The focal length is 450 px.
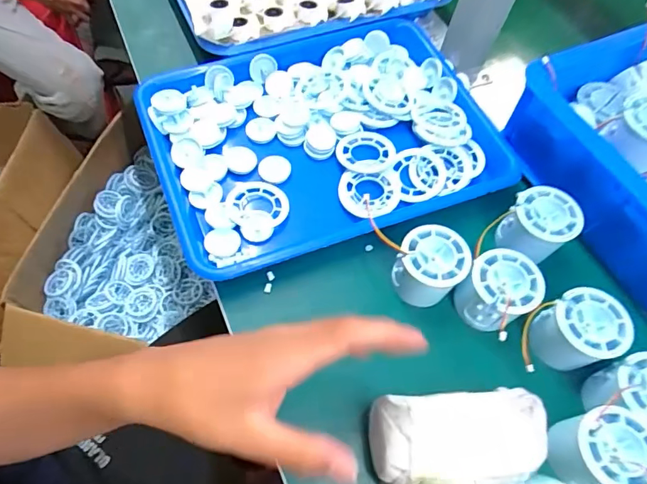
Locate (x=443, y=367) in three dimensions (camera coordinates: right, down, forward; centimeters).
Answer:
(10.8, 11.4, 41.2)

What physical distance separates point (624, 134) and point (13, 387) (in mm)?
513

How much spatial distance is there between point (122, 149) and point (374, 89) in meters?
0.697

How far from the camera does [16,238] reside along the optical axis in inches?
31.89

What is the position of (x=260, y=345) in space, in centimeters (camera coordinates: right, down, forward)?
(-3.7, 6.1, 26.2)

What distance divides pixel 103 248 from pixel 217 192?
0.564 meters

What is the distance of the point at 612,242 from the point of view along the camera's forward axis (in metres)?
0.415

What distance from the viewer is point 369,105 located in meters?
0.489

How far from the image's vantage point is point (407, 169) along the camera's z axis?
0.461 m

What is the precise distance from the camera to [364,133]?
0.475 m

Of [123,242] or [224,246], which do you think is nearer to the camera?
[224,246]

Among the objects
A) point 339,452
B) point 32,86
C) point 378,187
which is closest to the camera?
point 339,452

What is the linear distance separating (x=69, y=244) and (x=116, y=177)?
171 millimetres

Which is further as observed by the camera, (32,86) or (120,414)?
(32,86)

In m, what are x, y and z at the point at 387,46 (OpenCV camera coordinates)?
(0.073, -0.227, 0.536)

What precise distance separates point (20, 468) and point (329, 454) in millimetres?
323

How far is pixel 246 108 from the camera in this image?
1.596ft

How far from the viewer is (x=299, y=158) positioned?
18.27 inches

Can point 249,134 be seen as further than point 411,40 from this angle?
No

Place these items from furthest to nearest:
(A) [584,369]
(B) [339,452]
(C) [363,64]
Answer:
1. (C) [363,64]
2. (A) [584,369]
3. (B) [339,452]

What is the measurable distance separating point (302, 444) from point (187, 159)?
1.005 feet

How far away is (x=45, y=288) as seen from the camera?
2.631 ft

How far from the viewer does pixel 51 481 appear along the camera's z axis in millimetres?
410
